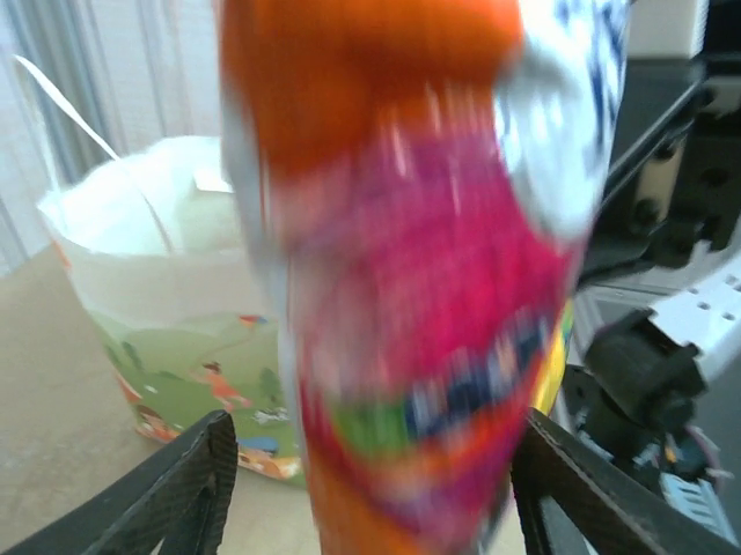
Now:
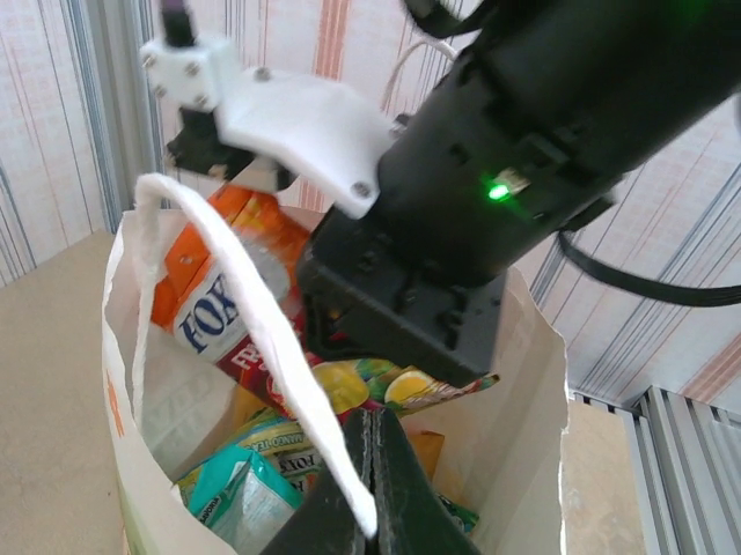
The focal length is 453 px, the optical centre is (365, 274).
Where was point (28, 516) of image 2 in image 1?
[60, 401]
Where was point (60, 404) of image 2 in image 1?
[67, 339]
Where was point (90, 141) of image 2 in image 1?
[55, 155]
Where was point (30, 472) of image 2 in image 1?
[55, 379]
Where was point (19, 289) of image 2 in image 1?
[18, 276]
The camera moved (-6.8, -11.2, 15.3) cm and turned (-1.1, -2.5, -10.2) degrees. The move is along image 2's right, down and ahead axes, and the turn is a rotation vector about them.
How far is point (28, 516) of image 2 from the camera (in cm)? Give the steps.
Same point in image 1: (60, 401)
Lens distortion: small
With the camera's turn undone = (60, 401) rotated by (1.1, 2.5, 10.2) degrees = (73, 336)
Parallax in y = 336 - 516 = -180 px
Pixels from centre = 336 - 274 = 62 px
Depth = (focal length × move down - pixels from centre × move ahead) / parallax = (453 × (-11.2) - 62 × 15.3) / (-180) = (-5073.6 - 948.6) / (-180) = -6022.2 / (-180) = 33.5 cm
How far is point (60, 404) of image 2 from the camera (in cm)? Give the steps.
Same point in image 1: (67, 339)
Lens distortion: small
With the camera's turn undone = (67, 339) rotated by (1.1, 2.5, 10.2) degrees = (89, 278)
Parallax in y = 278 - 404 = -126 px
Pixels from centre = 278 - 274 = 4 px
Depth = (focal length × move down - pixels from centre × move ahead) / parallax = (453 × (-11.2) - 4 × 15.3) / (-126) = (-5073.6 - 61.2) / (-126) = -5134.8 / (-126) = 40.8 cm
